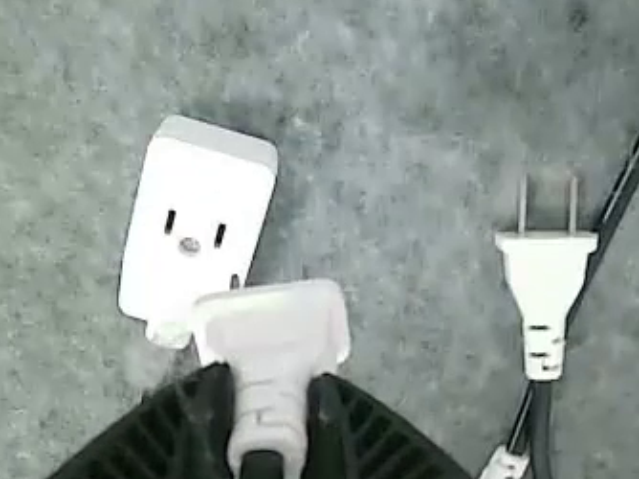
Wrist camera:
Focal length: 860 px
What is the true 3D distance from the spot at [481, 334] to the white outlet socket at [194, 227] in cm? Just the number.
8.5
the white outlet socket at [194, 227] further than 45 cm from cam
No.
depth of the spot at [238, 96]
Answer in cm. Just the number.
21.4
What's the depth of the spot at [481, 334] in this frame in cm? Just the number.
23.5
Give me the depth of the spot at [433, 236]. Answer in cm. Just the number.
22.6
Depth to the spot at [414, 133], please. Answer in cm. Just the number.
21.6
Can you estimate how far the spot at [460, 100] is from the spot at [507, 426] in cm? Just the number.
9.5
